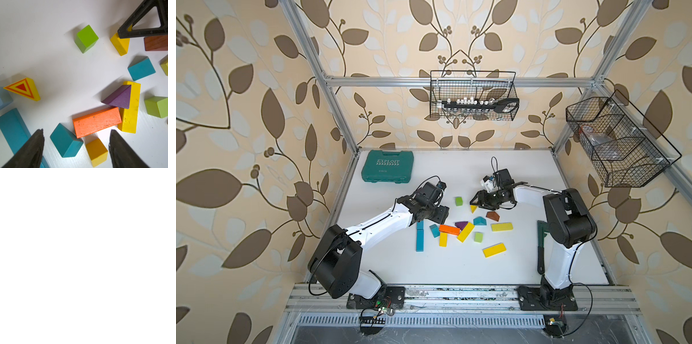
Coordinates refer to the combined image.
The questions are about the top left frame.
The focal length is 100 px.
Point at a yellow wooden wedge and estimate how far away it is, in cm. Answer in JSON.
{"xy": [119, 46], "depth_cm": 20.0}
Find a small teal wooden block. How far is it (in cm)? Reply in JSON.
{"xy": [65, 140], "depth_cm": 16.5}
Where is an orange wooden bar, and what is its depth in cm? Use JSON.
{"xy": [96, 122], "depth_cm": 18.1}
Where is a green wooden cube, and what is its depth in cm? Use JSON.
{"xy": [86, 38], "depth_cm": 17.5}
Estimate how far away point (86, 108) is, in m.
0.195
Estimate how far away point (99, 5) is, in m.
0.216
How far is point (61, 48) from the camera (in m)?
0.198
